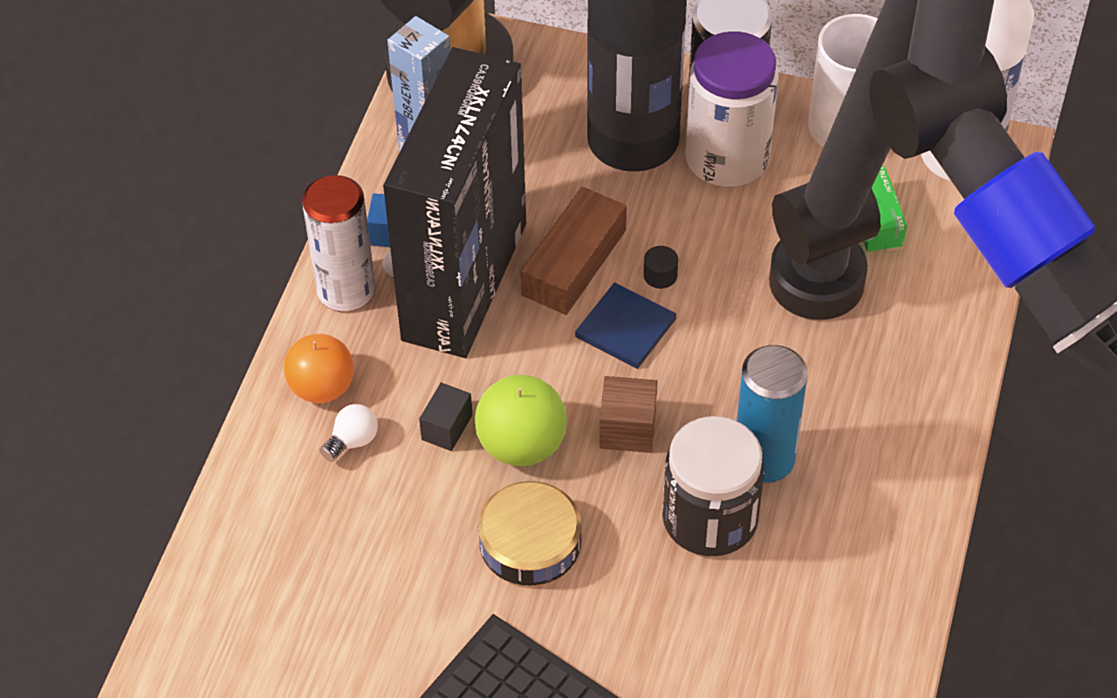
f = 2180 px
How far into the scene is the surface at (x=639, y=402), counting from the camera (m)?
1.84 m
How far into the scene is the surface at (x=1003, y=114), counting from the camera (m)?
1.51 m
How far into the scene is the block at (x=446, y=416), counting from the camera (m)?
1.85 m
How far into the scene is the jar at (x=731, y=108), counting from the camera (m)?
1.95 m
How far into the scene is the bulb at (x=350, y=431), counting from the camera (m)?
1.85 m
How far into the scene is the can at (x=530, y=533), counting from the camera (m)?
1.78 m
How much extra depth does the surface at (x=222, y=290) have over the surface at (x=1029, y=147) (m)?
1.02 m
